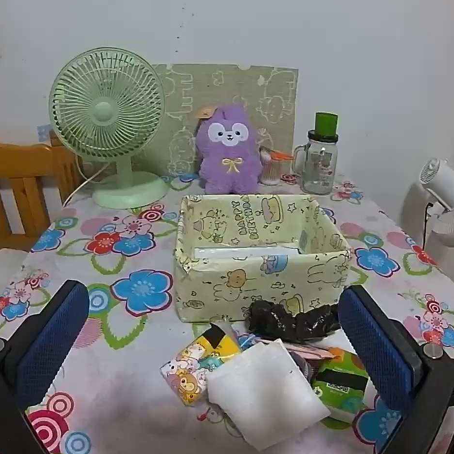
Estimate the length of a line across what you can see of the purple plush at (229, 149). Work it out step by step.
True span ≈ 12.7 cm
Edge pixels: (201, 153), (257, 147)
Span in pixels = sqrt((257 - 201)^2 + (153 - 147)^2) = 56 px
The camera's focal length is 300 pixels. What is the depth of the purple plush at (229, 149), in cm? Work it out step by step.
Depth = focal length * true span / span in pixels = 300 * 12.7 / 56 = 68.0 cm
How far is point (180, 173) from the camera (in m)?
0.784
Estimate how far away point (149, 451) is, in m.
0.188
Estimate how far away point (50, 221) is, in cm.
80.0
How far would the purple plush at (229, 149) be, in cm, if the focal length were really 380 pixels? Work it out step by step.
Depth = focal length * true span / span in pixels = 380 * 12.7 / 56 = 86.2 cm
